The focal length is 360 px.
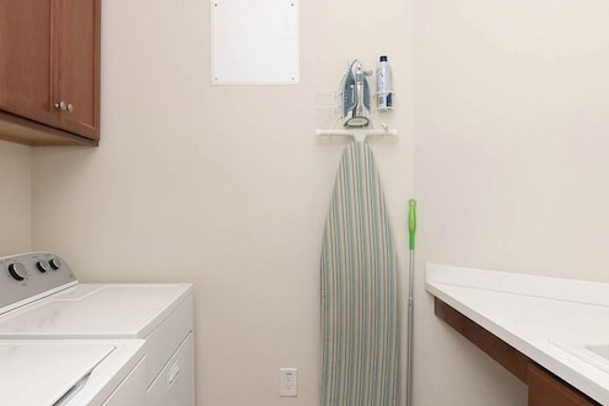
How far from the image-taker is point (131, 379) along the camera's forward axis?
3.03 ft

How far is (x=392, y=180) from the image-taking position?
1.75 metres

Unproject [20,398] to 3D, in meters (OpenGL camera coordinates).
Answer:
(-0.54, -0.37, -0.69)

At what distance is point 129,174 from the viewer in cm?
172

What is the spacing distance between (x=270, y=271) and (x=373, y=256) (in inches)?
19.5

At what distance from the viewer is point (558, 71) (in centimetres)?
136

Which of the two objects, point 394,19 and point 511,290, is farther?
point 394,19

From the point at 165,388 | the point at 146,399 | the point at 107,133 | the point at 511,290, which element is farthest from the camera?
the point at 107,133

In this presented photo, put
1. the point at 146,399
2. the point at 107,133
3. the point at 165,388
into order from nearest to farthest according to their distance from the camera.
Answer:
the point at 146,399 → the point at 165,388 → the point at 107,133

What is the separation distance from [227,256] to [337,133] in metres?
0.79

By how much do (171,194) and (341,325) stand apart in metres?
1.01

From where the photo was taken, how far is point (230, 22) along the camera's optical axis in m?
1.71

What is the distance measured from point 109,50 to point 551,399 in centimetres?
210

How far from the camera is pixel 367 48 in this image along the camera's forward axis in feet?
5.66

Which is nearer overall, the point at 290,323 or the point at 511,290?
the point at 511,290

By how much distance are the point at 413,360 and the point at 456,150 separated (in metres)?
0.99

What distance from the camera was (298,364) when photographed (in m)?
1.75

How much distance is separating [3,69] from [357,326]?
1.61m

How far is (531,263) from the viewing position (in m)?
1.43

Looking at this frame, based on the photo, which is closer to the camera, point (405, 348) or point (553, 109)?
point (553, 109)

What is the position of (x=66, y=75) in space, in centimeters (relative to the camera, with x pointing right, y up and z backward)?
(-94, 51, -141)

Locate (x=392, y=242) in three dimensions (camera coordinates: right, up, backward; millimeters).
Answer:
(410, -183, -1709)

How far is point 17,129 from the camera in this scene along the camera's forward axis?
1.32 m
